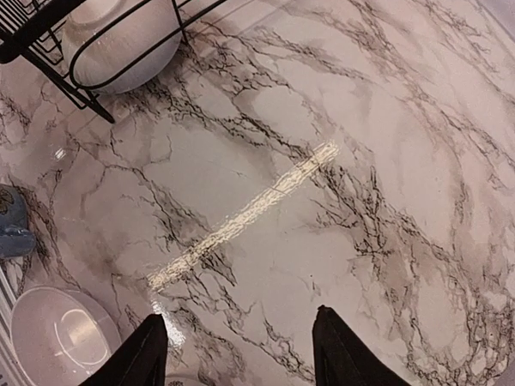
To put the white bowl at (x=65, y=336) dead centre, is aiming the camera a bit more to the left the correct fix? yes
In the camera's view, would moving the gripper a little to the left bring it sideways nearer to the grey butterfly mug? yes
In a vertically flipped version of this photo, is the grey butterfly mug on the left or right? left
